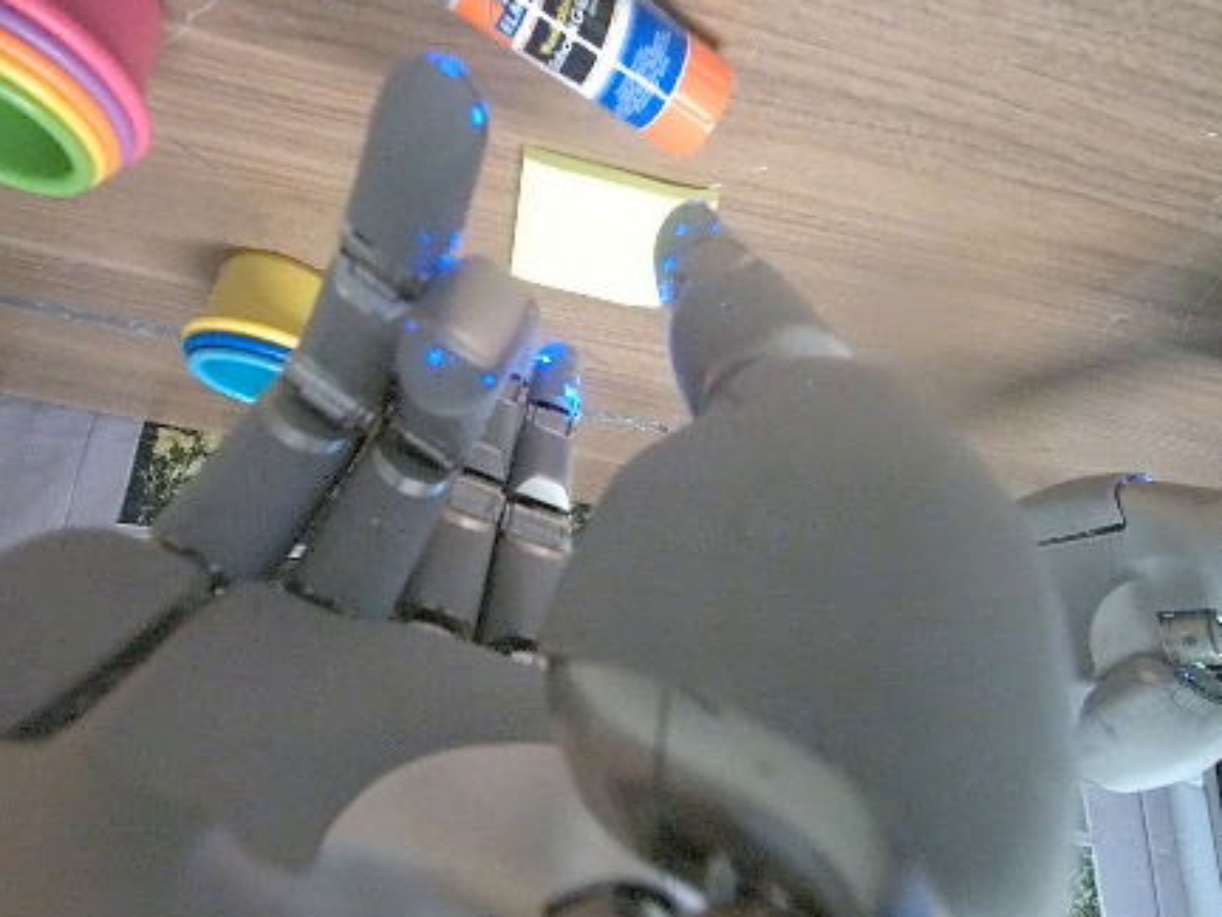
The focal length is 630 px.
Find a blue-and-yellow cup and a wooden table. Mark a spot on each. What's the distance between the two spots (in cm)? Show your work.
Blue-and-yellow cup: at (261, 324), depth ≈ 31.4 cm
Wooden table: at (1107, 111), depth ≈ 18.6 cm
Gap across the image ≈ 31.0 cm
Depth gap = 31.4 - 18.6 = 12.8 cm
Total distance = √(gap across the image² + depth gap²) = √(31.0² + 12.8²) = 33.5 cm
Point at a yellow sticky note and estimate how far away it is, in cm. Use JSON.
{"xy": [595, 225], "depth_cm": 26.4}
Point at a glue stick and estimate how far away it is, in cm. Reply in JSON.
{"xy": [555, 35], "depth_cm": 16.4}
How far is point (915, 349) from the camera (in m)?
0.319
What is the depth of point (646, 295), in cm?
30.5
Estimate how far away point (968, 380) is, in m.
0.339
